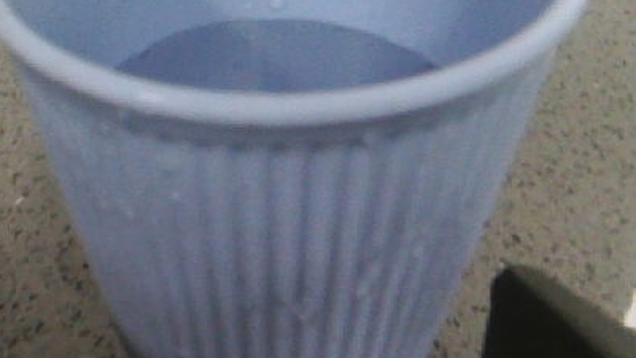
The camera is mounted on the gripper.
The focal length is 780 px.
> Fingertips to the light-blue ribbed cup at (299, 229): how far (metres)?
0.033
